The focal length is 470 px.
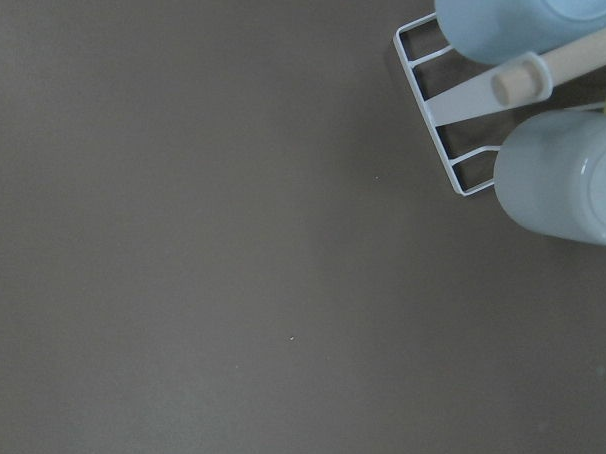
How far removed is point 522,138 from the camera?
9.70 inches

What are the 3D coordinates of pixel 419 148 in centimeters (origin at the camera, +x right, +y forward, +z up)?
(8.8, 35.2, 6.0)

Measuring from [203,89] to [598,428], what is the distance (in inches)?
16.53

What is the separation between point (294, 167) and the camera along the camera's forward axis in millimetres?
356

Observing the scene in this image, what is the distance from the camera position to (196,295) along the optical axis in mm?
372

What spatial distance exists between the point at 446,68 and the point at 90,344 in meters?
0.353

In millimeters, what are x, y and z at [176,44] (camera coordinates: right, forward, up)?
(-93, 345, 135)

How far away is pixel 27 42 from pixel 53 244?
6.02 inches

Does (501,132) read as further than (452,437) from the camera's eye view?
No

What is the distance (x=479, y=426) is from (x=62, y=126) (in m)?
0.409

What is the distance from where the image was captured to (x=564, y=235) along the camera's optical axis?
22.9cm

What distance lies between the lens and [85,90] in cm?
35.1

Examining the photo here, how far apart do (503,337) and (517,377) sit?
0.037 meters

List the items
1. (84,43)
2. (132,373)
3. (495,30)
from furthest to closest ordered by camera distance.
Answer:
1. (132,373)
2. (84,43)
3. (495,30)

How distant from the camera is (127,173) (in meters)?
0.359

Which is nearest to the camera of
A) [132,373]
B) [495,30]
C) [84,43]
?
[495,30]

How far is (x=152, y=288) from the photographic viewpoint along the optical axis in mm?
372

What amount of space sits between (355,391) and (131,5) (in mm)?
344

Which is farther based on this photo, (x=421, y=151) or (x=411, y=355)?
(x=411, y=355)

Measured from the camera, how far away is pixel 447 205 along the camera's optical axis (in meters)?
0.358

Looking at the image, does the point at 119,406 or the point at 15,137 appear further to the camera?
the point at 119,406

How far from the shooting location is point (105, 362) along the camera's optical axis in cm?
38.1

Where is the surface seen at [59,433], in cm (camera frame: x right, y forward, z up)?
(-20.4, 39.1, -17.3)
